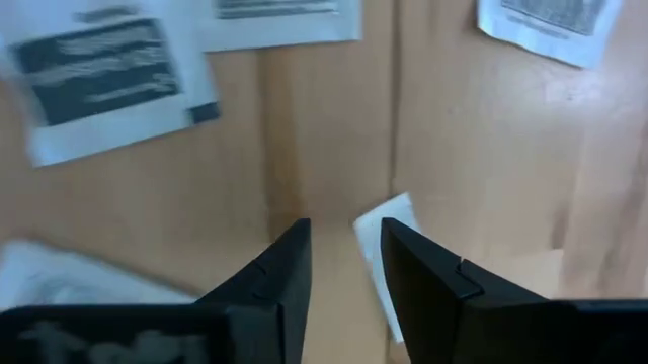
Say the depth of the spot at pixel (515, 295). -> 0.061 m
The spot at pixel (59, 216) — depth? -> 0.092 m
In terms of distance to the camera, which is greater: the spot at pixel (329, 301) or the spot at pixel (593, 294)? -> The spot at pixel (593, 294)
depth from camera for the spot at pixel (603, 69) -> 0.129 m
I want to know how far the spot at pixel (252, 196) is from the camera. -> 0.105 m
depth from camera for the spot at pixel (405, 209) -> 0.121 m
How far does the spot at pixel (603, 69) sit from the spot at pixel (515, 295)? -> 0.120 m
